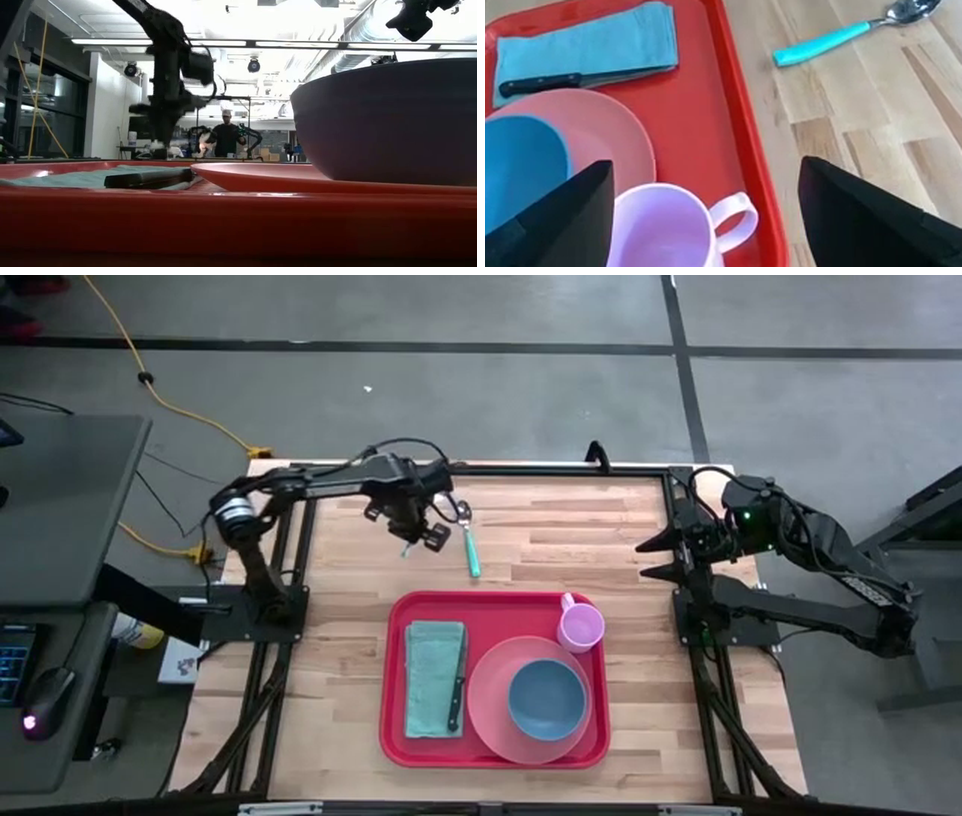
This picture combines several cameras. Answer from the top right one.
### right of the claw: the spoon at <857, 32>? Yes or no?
Yes.

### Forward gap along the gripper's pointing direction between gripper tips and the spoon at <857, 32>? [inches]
15.0 in.

